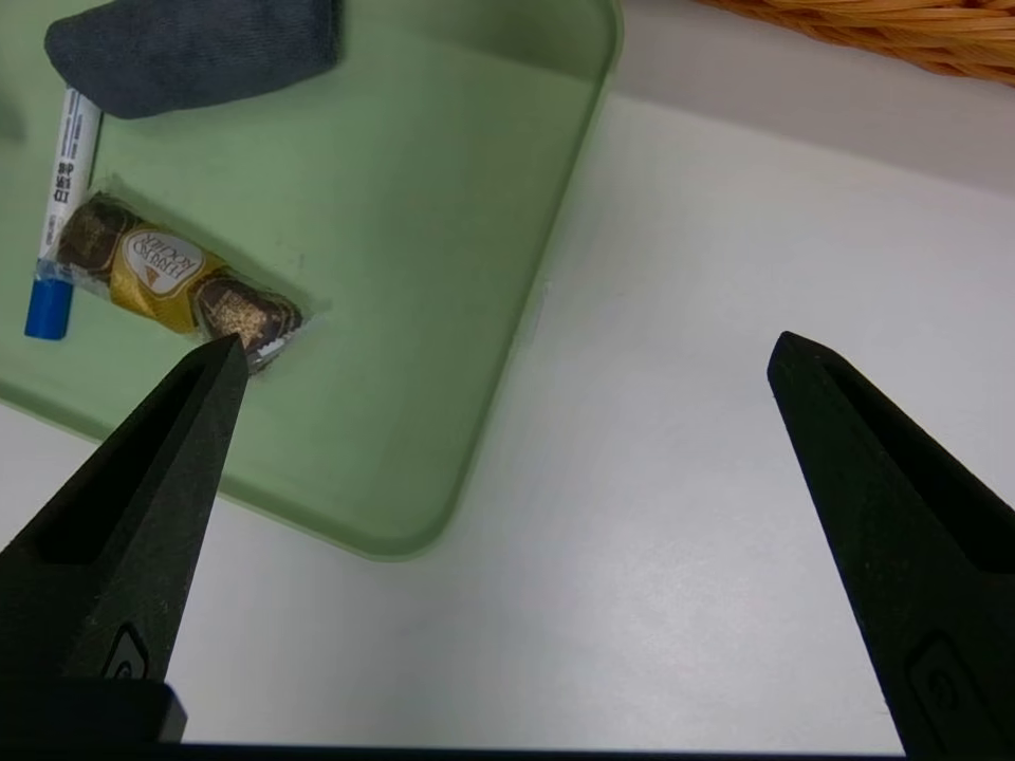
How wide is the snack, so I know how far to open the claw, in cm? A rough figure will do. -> I'd put it at 4 cm.
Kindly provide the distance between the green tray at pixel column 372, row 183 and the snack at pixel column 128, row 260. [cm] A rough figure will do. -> Best guess: 11 cm.
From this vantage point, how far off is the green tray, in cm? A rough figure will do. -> About 31 cm from the camera.
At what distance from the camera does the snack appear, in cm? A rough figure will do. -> Somewhere near 30 cm.
